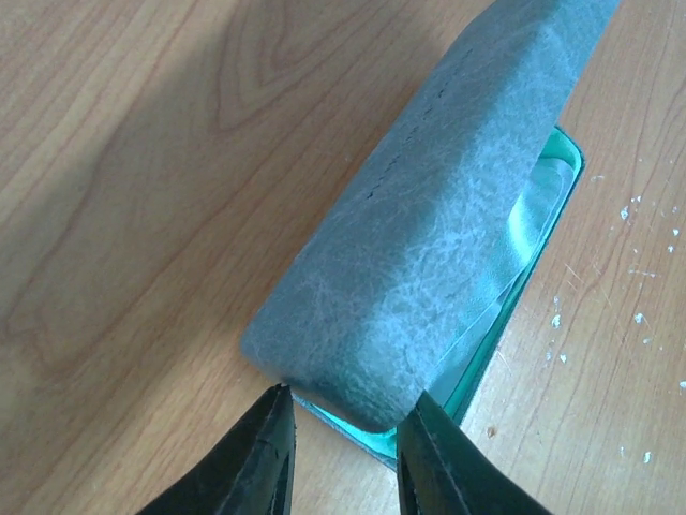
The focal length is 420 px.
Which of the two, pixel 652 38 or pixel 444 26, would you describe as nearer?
pixel 444 26

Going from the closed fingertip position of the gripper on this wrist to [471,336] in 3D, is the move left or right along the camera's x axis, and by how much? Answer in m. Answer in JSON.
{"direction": "right", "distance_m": 0.049}

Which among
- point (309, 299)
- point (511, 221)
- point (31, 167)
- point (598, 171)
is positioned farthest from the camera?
point (598, 171)

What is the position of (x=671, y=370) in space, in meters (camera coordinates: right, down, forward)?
(0.176, 0.059, 0.220)

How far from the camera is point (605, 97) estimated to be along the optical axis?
0.763ft

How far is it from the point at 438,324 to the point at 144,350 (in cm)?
9.6

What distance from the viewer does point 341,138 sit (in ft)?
0.54

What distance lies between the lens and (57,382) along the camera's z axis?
117 mm

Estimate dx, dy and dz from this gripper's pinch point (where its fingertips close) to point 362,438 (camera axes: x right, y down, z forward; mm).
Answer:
(6, 23, 40)

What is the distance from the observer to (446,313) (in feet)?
0.24

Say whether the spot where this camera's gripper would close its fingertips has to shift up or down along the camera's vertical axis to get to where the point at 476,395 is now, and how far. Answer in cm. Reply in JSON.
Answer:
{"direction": "down", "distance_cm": 2.1}

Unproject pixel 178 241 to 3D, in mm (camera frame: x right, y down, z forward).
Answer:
(-52, -5, 136)

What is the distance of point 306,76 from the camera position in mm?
162

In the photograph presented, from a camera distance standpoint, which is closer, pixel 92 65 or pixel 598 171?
pixel 92 65

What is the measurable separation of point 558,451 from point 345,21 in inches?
8.11

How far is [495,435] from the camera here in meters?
0.17

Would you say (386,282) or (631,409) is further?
(631,409)

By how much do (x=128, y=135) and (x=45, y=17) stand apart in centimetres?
4.3

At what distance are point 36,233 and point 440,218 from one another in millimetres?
116

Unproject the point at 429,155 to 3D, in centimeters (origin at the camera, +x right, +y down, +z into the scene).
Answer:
(1.9, -2.2, 9.0)

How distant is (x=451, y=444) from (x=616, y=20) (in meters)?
0.29

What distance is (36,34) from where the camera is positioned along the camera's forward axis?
128 mm

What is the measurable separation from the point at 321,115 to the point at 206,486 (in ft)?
0.45

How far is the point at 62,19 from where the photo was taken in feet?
0.43

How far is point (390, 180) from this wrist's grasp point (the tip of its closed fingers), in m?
0.06

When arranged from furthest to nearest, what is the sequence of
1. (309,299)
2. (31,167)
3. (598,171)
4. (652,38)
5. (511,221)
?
(652,38), (598,171), (511,221), (31,167), (309,299)

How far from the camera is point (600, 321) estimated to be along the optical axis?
0.20 metres
